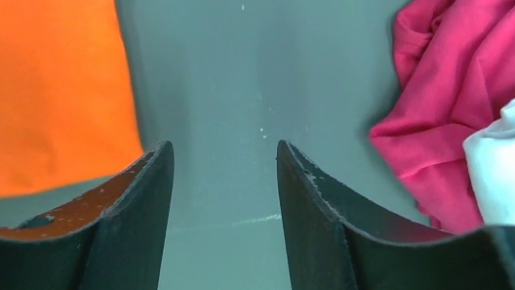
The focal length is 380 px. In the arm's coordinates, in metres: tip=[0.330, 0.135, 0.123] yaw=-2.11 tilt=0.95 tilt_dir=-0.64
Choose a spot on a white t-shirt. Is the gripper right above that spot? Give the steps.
White t-shirt: pixel (512, 163)
Going straight down, the gripper lands at: (204, 138)
Gap right in the image ~ 0.153 m
Gap up in the image ~ -0.010 m
Image right, in the arm's axes = (cos(yaw), sin(yaw)) = (cos(-2.11), sin(-2.11)) = (-0.513, -0.858)
Image up, in the arm's axes = (-sin(yaw), cos(yaw)) = (0.858, -0.513)
Move = gap right * image right + gap up * image up = 0.153 * (-0.513, -0.858) + (-0.010) * (0.858, -0.513) = (-0.087, -0.126) m
Target = tip + move = (0.330, 0.135) + (-0.087, -0.126) = (0.243, 0.009) m
Length of the move = sqrt((-0.087)**2 + (-0.126)**2) = 0.153 m
Lined up (within 0.02 m)? 0.153 >= 0.02, so no
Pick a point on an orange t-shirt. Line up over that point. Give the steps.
Orange t-shirt: pixel (11, 25)
Going straight down, the gripper lands at: (204, 138)
Gap right in the image ~ -0.116 m
Gap up in the image ~ 0.067 m
Image right, in the arm's axes = (cos(yaw), sin(yaw)) = (cos(-2.11), sin(-2.11)) = (-0.513, -0.858)
Image up, in the arm's axes = (-sin(yaw), cos(yaw)) = (0.858, -0.513)
Move = gap right * image right + gap up * image up = -0.116 * (-0.513, -0.858) + 0.067 * (0.858, -0.513) = (0.117, 0.065) m
Target = tip + move = (0.330, 0.135) + (0.117, 0.065) = (0.447, 0.200) m
Length of the move = sqrt(0.117**2 + 0.065**2) = 0.134 m
Lined up to begin with (within 0.02 m)? 0.134 >= 0.02, so no
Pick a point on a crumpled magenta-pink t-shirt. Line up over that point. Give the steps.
Crumpled magenta-pink t-shirt: pixel (449, 95)
Going straight down, the gripper lands at: (204, 138)
Gap right in the image ~ 0.157 m
Gap up in the image ~ 0.029 m
Image right, in the arm's axes = (cos(yaw), sin(yaw)) = (cos(-2.11), sin(-2.11)) = (-0.513, -0.858)
Image up, in the arm's axes = (-sin(yaw), cos(yaw)) = (0.858, -0.513)
Move = gap right * image right + gap up * image up = 0.157 * (-0.513, -0.858) + 0.029 * (0.858, -0.513) = (-0.056, -0.150) m
Target = tip + move = (0.330, 0.135) + (-0.056, -0.150) = (0.274, -0.015) m
Length of the move = sqrt((-0.056)**2 + (-0.150)**2) = 0.160 m
Lined up to begin with (within 0.02 m)? 0.160 >= 0.02, so no
